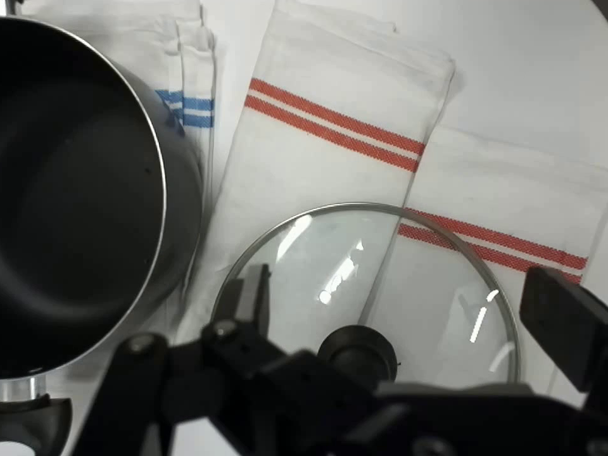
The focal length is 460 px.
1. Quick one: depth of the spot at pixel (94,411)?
About 8.8 centimetres.
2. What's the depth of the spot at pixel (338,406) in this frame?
About 8.4 centimetres.
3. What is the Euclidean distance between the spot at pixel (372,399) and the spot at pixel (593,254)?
About 34.7 centimetres.
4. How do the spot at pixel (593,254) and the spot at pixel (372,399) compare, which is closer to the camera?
The spot at pixel (372,399).
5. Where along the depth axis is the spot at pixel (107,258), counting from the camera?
About 41.4 centimetres.
